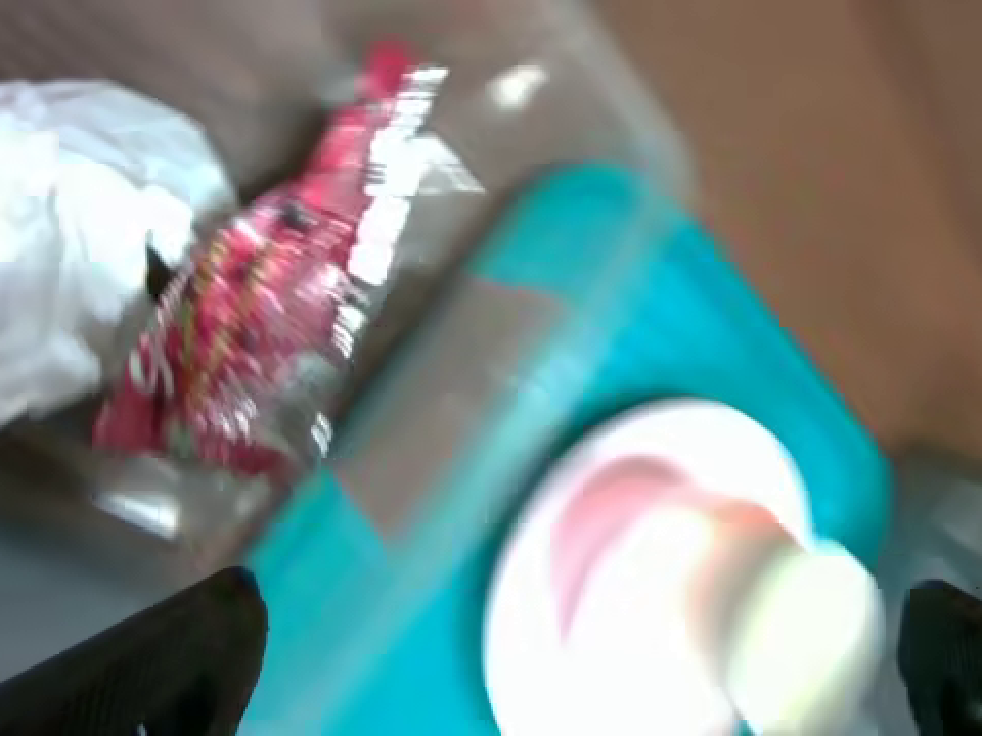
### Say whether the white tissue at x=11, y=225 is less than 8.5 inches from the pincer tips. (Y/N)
Y

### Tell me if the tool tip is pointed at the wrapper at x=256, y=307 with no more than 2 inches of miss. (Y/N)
N

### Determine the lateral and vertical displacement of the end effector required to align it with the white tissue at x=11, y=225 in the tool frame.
5.1 inches left, 1.4 inches up

